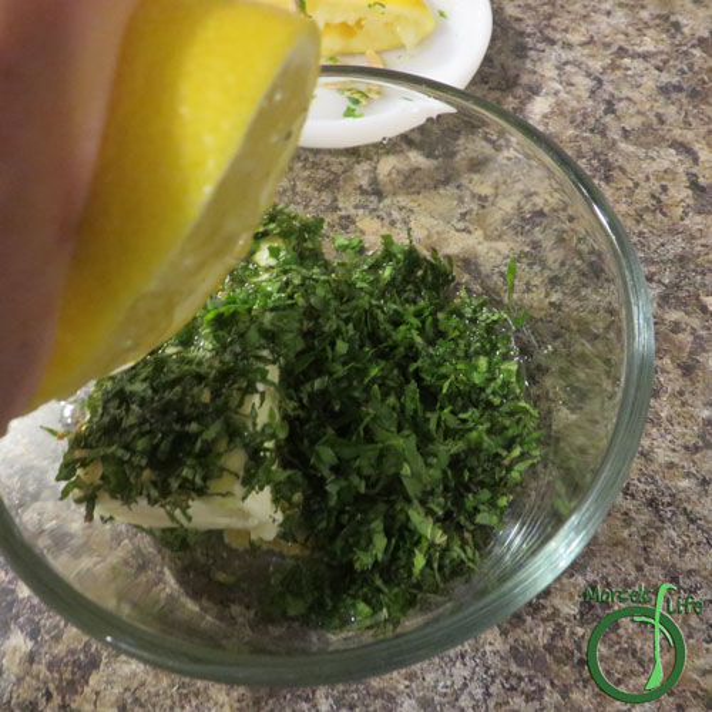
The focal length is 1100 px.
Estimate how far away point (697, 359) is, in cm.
24.6
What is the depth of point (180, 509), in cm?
19.6
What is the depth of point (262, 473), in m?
0.197
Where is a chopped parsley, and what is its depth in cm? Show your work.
Position in the image: (341, 425)
Edge pixels: (93, 390), (537, 446)
Apparent span = sqrt((537 - 93)**2 + (446 - 390)**2) = 448 px
Real span ~ 8.5 cm
Distance = focal length * real span / apparent span = 1100 * 8.5 / 448 = 20.9 cm
